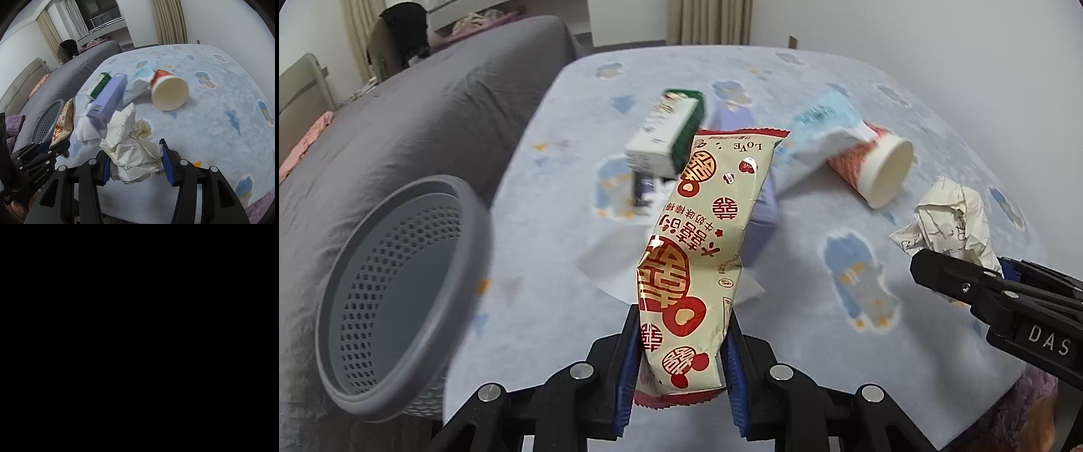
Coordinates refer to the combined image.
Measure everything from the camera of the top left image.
**Question:** Which is at a greater distance from the camera, the surface at (67, 132) or the bed located at (214, 106)?
[A] the bed located at (214, 106)
[B] the surface at (67, 132)
**Answer:** A

**Question:** Distance from camera to the surface at (77, 155): does it exceed 4 in?
[A] Yes
[B] No
**Answer:** A

**Question:** The bed located at (214, 106) is how far from the surface at (199, 190)?
[A] 12.7 in
[B] 6.5 in
**Answer:** B

**Question:** If you measured straight from the surface at (208, 57) to the surface at (80, 171) with a ruler, what would you get?
[A] 12.3 in
[B] 31.4 in
[C] 19.7 in
**Answer:** C

**Question:** What depth would a depth sensor at the camera report for the surface at (179, 93)?
[A] 7.3 in
[B] 5.1 in
[C] 14.9 in
[D] 10.4 in
**Answer:** A

**Question:** For the log: distance between the surface at (52, 104) and the surface at (67, 132)?
[A] 33.1 in
[B] 15.6 in
**Answer:** B

**Question:** Find how much deeper the surface at (208, 57) is than the surface at (199, 190) in this image.
[A] 7.7 in
[B] 13.2 in
**Answer:** A

